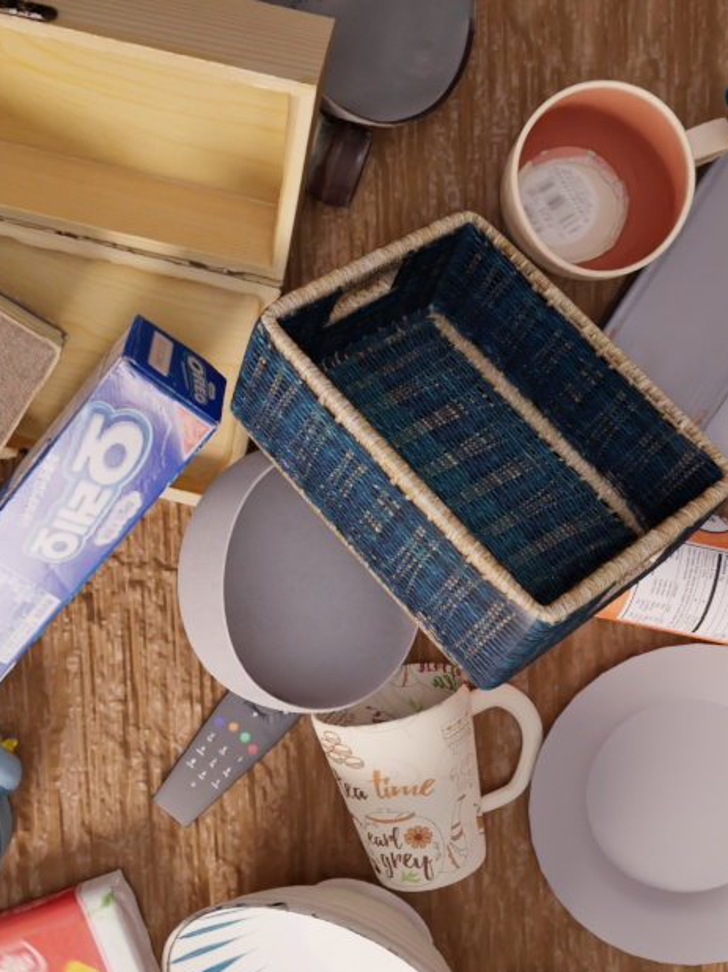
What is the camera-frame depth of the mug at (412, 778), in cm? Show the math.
Edge pixels: (399, 669), (482, 864)
Actual size parallel to the image plane ≈ 11.0 cm
Apparent size = √((482 - 399)² + (864 - 669)²) = 212 px
Focal length ≈ 1440 px
Distance = focal length × actual size / apparent size = 1440 × 11.0 / 212 = 74.7 cm
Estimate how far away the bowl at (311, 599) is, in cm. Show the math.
Edge pixels: (195, 505), (366, 698)
Actual size parallel to the image plane ≈ 12.8 cm
Apparent size = √((366 - 195)² + (698 - 505)²) = 258 px
Distance = focal length × actual size / apparent size = 1440 × 12.8 / 258 = 71.4 cm
